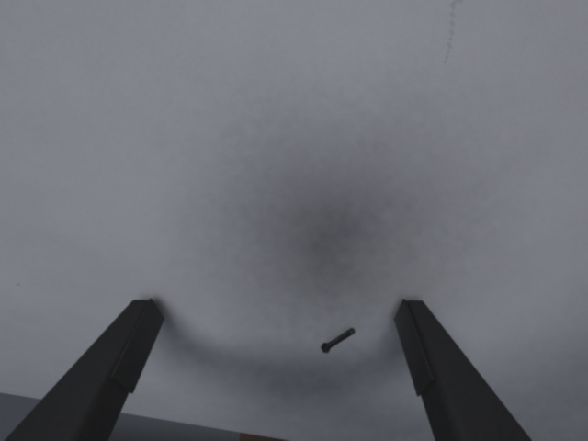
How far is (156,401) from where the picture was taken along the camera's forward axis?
0.25 metres

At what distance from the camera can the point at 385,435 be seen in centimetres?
35.9

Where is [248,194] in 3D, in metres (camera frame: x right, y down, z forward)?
(-0.013, -0.007, 0.074)

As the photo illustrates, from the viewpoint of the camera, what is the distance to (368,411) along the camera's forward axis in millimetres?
260

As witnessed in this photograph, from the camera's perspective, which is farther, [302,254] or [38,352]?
[38,352]

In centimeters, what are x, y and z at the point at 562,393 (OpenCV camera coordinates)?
(21.0, 13.5, 20.2)

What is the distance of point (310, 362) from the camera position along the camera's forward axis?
6.61 inches

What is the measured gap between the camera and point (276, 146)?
2.51 inches

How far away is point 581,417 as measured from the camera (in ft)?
0.84

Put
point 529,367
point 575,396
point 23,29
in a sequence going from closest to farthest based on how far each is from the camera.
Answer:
point 23,29
point 529,367
point 575,396

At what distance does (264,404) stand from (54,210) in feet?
0.83

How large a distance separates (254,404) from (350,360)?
0.486ft

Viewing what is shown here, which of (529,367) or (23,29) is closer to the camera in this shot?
(23,29)

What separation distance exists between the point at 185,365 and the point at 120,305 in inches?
3.23

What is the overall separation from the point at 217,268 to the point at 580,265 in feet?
0.43

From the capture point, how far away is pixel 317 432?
35.7cm

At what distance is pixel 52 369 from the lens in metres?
0.19

